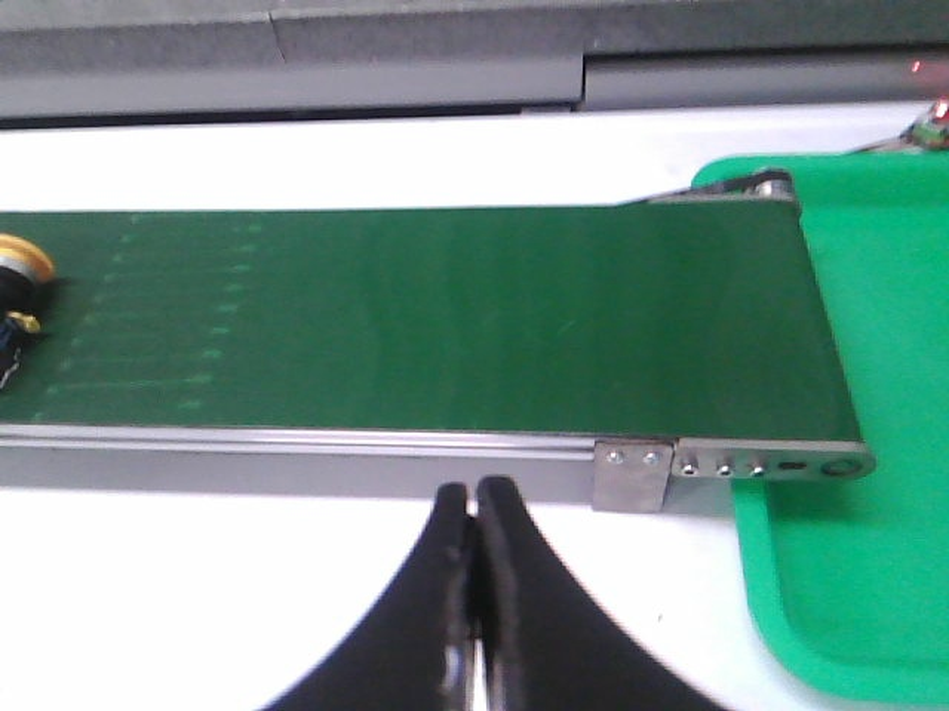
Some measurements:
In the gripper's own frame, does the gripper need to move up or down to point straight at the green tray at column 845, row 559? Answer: down
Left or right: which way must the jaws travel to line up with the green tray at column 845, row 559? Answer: right
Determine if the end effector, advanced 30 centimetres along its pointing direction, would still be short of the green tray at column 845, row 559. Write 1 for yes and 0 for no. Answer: 0
